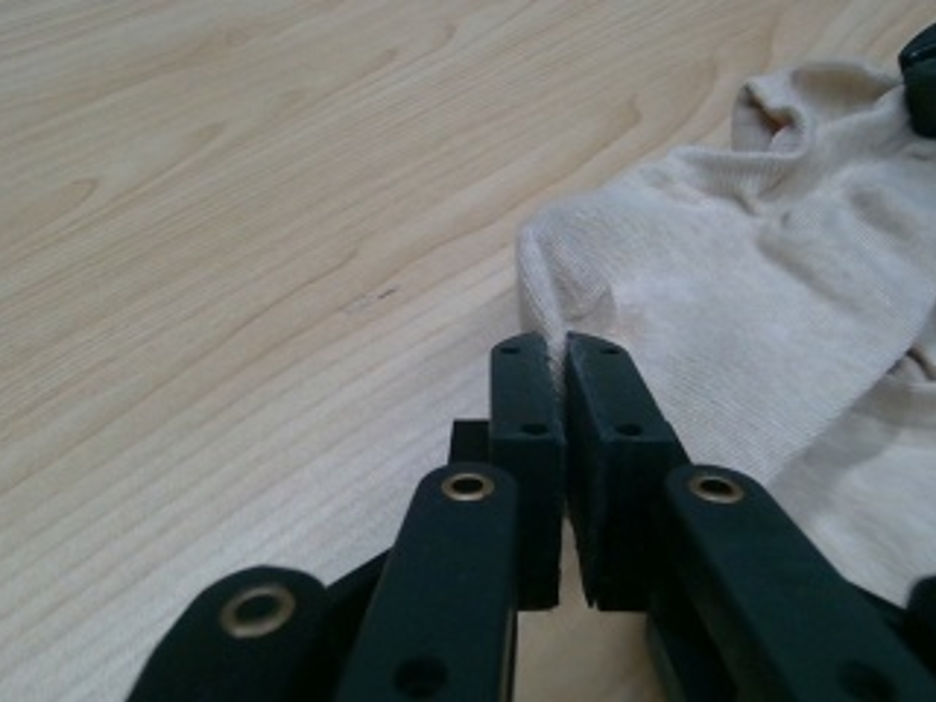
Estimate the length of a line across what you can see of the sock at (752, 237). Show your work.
Real size ≈ 7.6 cm
Edge pixels: (656, 165), (903, 352)
Apparent size = sqrt((903 - 656)^2 + (352 - 165)^2) = 310 px
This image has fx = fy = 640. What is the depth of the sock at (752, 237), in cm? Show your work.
Distance from the camera = focal length * real size / apparent size = 640 * 7.6 / 310 = 15.7 cm
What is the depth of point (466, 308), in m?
0.19
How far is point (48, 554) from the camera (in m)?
0.14
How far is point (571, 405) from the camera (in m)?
0.10
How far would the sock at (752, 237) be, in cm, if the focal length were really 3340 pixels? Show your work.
Distance from the camera = focal length * real size / apparent size = 3340 * 7.6 / 310 = 81.9 cm
